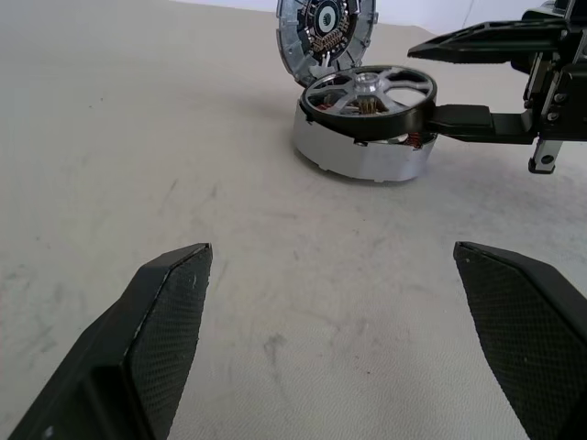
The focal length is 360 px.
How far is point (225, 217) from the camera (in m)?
0.178
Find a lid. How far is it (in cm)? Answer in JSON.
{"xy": [323, 34], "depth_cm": 24.3}
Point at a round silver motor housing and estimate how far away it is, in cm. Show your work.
Location: (382, 160)
Endpoints: (293, 132), (425, 164)
Span in pixels = sqrt((425 - 293)^2 + (164 - 132)^2) = 136 px
Real span ≈ 8.8 cm
Depth = focal length * real span / span in pixels = 360 * 8.8 / 136 = 23.3 cm
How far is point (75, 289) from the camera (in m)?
0.133
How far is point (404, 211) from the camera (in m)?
0.207
